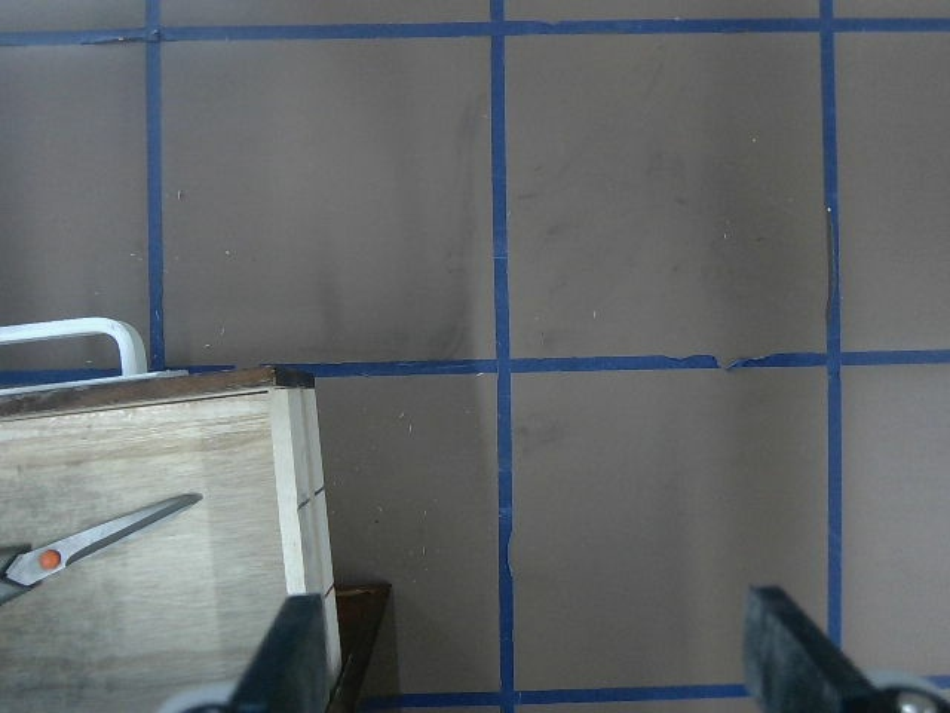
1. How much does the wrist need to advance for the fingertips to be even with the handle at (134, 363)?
~288 millimetres.
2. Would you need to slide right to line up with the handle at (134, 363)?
Nope.
